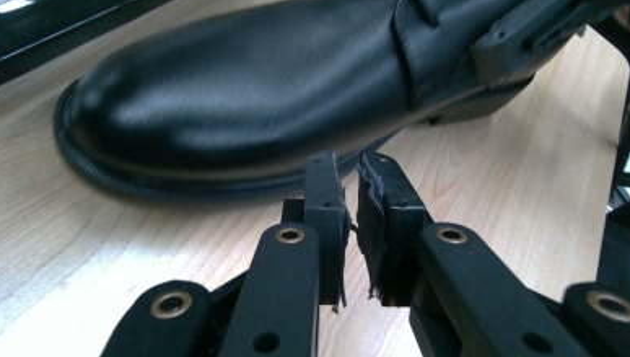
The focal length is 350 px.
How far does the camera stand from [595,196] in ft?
0.920

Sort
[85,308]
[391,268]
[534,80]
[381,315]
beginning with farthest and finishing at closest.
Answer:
[534,80], [381,315], [85,308], [391,268]

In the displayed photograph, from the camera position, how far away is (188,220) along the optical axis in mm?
166

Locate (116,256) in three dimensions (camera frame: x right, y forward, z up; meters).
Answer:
(-0.085, 0.150, -0.033)

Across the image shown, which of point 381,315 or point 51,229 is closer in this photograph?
point 51,229

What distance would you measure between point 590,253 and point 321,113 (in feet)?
0.761

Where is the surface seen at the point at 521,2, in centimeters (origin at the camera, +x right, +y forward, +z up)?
(9.5, 16.1, 8.1)

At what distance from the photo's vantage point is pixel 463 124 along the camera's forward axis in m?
0.261

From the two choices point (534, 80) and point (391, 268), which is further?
point (534, 80)

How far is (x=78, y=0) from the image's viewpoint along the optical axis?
0.182m

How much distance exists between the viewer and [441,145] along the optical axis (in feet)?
0.803

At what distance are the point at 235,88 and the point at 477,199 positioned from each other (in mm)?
176

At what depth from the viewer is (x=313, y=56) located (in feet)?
0.505

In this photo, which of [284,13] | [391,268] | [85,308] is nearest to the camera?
[391,268]

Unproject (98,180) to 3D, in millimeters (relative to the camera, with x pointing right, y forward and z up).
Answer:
(-97, 157, -1)

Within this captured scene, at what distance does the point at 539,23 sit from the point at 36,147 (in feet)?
0.757

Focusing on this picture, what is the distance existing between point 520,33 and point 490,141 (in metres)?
0.122

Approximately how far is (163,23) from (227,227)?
5.10 inches

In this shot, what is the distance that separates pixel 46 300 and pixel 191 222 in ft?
0.201

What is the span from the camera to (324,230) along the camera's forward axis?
7.9 centimetres

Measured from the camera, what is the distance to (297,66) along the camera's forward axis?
15.2cm

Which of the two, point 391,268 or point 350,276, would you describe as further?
point 350,276

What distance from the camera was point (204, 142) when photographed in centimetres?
14.1
